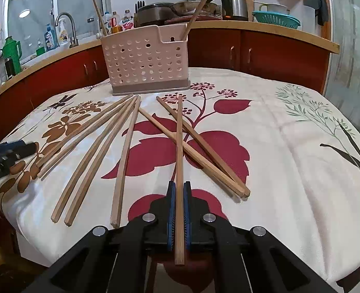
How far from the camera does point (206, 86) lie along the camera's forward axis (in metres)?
0.34

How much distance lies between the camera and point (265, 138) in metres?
0.18

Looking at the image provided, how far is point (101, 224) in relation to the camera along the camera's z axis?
0.11 meters

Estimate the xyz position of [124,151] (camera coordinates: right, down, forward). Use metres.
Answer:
(-0.064, 0.006, 0.179)

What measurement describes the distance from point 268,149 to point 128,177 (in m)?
0.16

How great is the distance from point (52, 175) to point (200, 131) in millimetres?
209

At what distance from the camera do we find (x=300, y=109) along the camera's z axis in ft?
0.79

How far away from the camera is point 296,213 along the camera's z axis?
103 millimetres

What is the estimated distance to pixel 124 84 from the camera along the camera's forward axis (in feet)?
1.06

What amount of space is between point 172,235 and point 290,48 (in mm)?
683

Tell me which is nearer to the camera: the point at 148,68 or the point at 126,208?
the point at 126,208

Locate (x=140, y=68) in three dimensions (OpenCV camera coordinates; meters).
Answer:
(-0.081, -0.161, 0.296)

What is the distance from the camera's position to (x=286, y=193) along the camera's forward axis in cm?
12.1

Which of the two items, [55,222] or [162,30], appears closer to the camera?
[55,222]

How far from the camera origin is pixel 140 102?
286 mm

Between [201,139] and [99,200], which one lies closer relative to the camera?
[99,200]

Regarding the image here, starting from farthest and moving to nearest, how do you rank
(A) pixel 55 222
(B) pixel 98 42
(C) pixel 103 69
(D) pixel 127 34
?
1. (C) pixel 103 69
2. (B) pixel 98 42
3. (D) pixel 127 34
4. (A) pixel 55 222

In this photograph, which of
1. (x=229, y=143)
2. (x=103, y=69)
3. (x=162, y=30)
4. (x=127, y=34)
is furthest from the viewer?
(x=103, y=69)

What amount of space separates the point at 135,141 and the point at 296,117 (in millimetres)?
263

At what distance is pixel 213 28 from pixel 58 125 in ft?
2.29

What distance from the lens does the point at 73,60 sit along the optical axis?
64.5 cm

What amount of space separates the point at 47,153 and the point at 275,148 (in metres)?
0.33

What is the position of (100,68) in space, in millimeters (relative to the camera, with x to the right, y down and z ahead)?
(-480, -472, 794)
